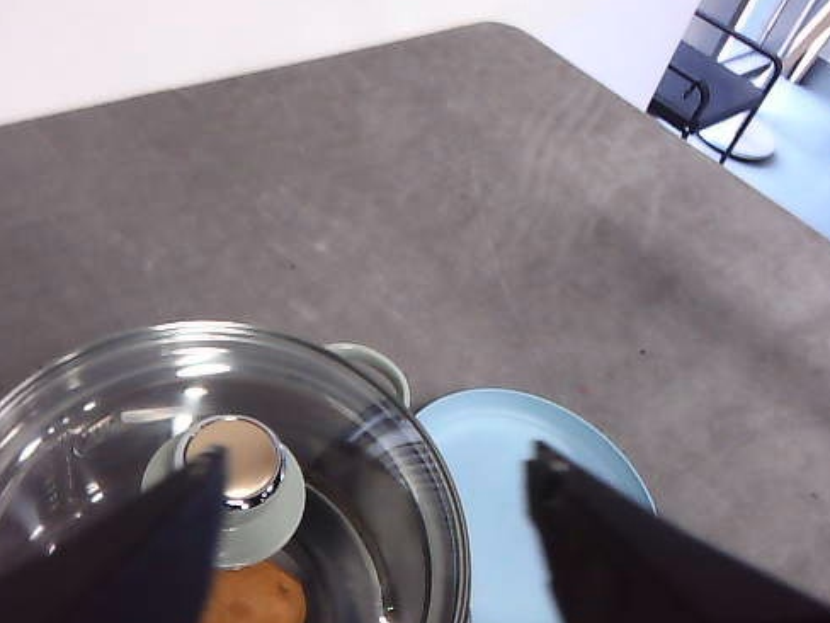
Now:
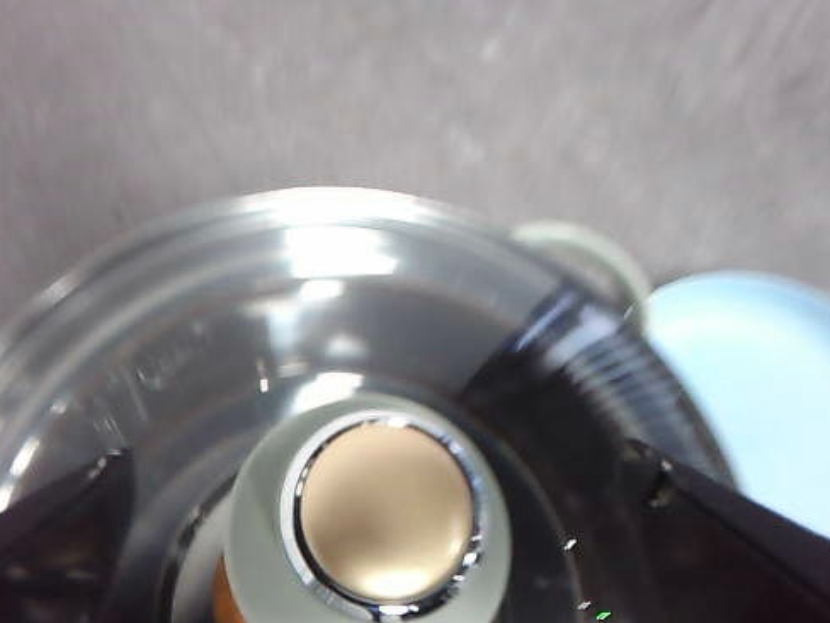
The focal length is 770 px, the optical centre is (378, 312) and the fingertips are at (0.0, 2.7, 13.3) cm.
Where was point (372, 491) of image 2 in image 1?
[225, 449]
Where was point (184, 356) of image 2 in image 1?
[104, 433]
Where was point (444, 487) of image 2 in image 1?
[264, 448]
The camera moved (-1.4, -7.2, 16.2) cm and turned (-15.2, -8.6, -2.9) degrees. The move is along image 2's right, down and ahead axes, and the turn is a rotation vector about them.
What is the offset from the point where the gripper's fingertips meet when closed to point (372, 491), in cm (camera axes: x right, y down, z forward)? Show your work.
Same point in image 1: (225, 449)
Lens distortion: small
Without the rotation = (225, 449) rotated by (15.2, 8.6, 2.9) degrees = (343, 237)
Parallax in y = 237 - 491 = -254 px
Pixels from centre = 237 - 312 = -75 px
Depth = (focal length * move down - pixels from centre * move ahead) / parallax = (770 * (-7.2) - (-75) * 16.2) / (-254) = (-5544 - (-1215)) / (-254) = -4329 / (-254) = 17.0 cm
Right of the camera = (x - centre x) * depth / focal length = (372 - 378) * 17.0 / 770 = -0.1 cm
Down from the camera = (y - centre y) * depth / focal length = (491 - 312) * 17.0 / 770 = 4.0 cm
From the fingertips = (right, down, depth) - fingertips = (-0.1, 4.0, 17.0) - (0.0, 2.7, 13.3) = (-0.1, 1.3, 3.7) cm
Between the fingers? no
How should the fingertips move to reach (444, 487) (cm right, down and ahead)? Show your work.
Same point in image 1: (264, 448)
Lens distortion: small
Without the rotation = (264, 448) rotated by (15.2, 8.6, 2.9) degrees = (380, 239)
Parallax in y = 239 - 487 = -248 px
Pixels from centre = 239 - 312 = -73 px
Depth = (focal length * move down - pixels from centre * move ahead) / parallax = (770 * (-7.2) - (-73) * 16.2) / (-248) = (-5544 - (-1182.6)) / (-248) = -4361.4 / (-248) = 17.6 cm
Right of the camera = (x - centre x) * depth / focal length = (444 - 378) * 17.6 / 770 = 1.5 cm
Down from the camera = (y - centre y) * depth / focal length = (487 - 312) * 17.6 / 770 = 4.0 cm
From the fingertips = (right, down, depth) - fingertips = (1.5, 4.0, 17.6) - (0.0, 2.7, 13.3) = (1.5, 1.3, 4.3) cm
Between the fingers? no
